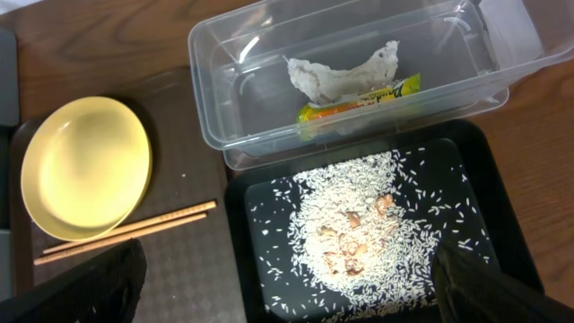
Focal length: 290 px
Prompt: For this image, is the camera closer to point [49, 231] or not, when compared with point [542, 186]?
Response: no

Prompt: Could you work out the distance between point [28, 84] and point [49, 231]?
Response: 23.3 cm

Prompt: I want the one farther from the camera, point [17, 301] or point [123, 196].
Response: point [123, 196]

